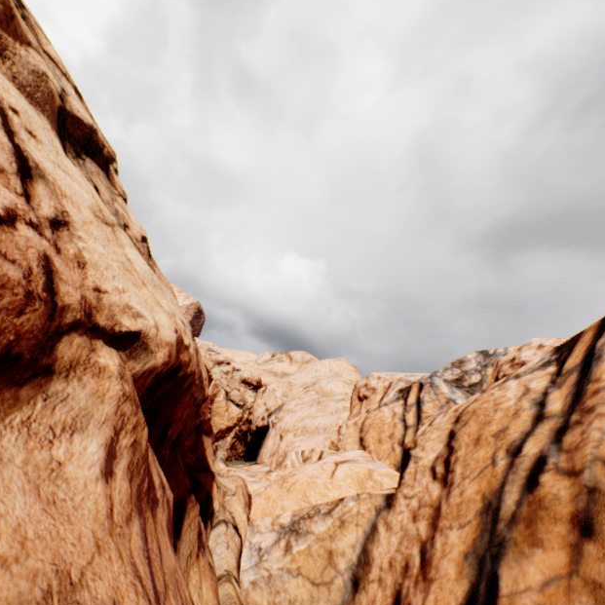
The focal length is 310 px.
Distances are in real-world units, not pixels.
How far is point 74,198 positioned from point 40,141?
114cm

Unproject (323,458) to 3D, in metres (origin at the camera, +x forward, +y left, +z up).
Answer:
(21.73, -1.48, -10.81)

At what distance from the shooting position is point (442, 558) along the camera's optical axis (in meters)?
7.57

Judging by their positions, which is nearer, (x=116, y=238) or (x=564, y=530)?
(x=564, y=530)

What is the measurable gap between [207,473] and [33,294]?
1361 cm

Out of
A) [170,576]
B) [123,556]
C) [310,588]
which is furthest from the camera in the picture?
[310,588]

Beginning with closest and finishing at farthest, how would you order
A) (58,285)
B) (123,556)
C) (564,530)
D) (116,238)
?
1. (123,556)
2. (58,285)
3. (564,530)
4. (116,238)

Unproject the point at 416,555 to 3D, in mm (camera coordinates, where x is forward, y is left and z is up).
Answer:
(8856, -3206, -7130)

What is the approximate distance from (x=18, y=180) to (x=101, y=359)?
2668 millimetres

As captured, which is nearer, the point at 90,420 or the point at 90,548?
the point at 90,548

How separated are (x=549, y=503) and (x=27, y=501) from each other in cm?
761

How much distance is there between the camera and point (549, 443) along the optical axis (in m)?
6.80

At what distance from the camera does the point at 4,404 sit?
3021 mm

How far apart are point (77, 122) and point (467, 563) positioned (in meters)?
13.6

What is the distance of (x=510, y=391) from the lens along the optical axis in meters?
10.1

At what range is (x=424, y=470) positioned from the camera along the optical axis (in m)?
11.4

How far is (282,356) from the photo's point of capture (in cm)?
6649

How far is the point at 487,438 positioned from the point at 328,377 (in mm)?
29181

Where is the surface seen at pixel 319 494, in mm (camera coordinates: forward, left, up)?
(17839, -938, -10911)

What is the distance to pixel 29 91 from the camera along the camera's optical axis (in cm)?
597

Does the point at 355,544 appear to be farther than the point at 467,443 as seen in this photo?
Yes

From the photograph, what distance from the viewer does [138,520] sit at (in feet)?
13.8

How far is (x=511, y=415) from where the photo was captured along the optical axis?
8.90 metres
